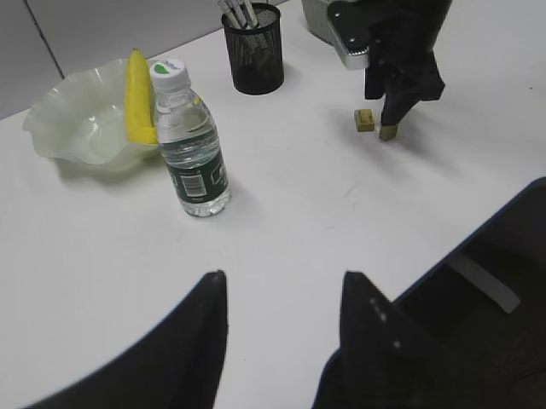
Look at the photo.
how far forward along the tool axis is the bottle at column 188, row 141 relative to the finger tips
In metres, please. 0.279 m ahead.
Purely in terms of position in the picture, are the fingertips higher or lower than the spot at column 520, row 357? In the picture, the fingertips appear higher than the spot at column 520, row 357.
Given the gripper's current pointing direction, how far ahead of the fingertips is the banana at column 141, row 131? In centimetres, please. 40.4 cm ahead.
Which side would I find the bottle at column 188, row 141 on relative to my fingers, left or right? Left, judging by the image.
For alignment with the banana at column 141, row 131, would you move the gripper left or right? I'm going with left.
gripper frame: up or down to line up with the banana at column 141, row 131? Move the gripper down.
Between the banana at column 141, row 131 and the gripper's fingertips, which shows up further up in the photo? The banana at column 141, row 131 is further up in the photo.
